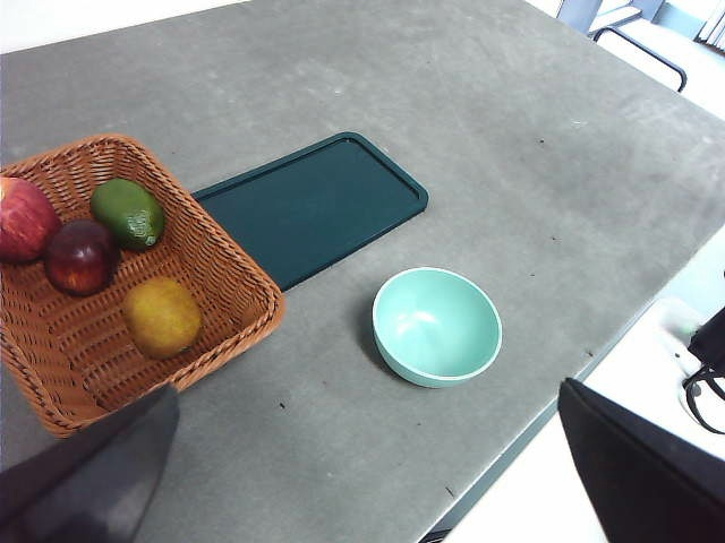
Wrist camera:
Query: Is the 1.3 inches finger gap too small to fit the green fruit at column 121, row 204?
Result: yes
Query: In the picture, would the bowl at column 436, row 325 be moved right or left to get to the red apple at column 28, row 220?
Result: left
Query: If the robot picked up the green fruit at column 121, row 204 and carried it over to the wicker basket at column 74, row 361, would it move up or down in the image?
Result: down
Query: Where the bowl at column 436, row 325 is the reference, is the green fruit at column 121, row 204 right or left of it in the photo?
Result: left
Query: Toward which side of the image, left or right, must the wicker basket at column 74, row 361 move to be horizontally centred?
Result: right
Query: Against the red apple at column 28, row 220, is the wicker basket at column 74, row 361 down or up in the picture?
Result: down
Query: Which way in the image, up or down, should the robot move the bowl at column 436, row 325 to put it at the red apple at column 28, row 220?
Result: up
